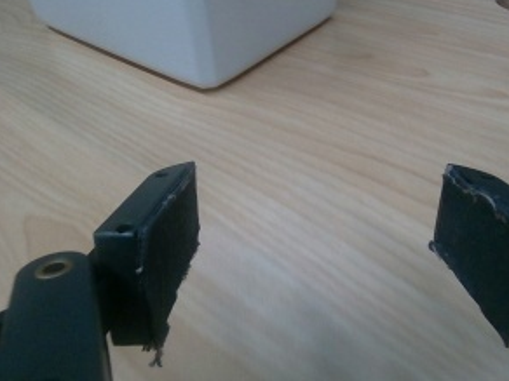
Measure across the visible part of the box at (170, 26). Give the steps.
Physical span ≈ 22.0 cm
Edge pixels: (49, 26), (314, 26)
Span in the image = 314 − 49 = 265 px
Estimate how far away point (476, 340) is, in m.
0.126
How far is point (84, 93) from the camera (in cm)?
24.8
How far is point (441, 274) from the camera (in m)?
0.144
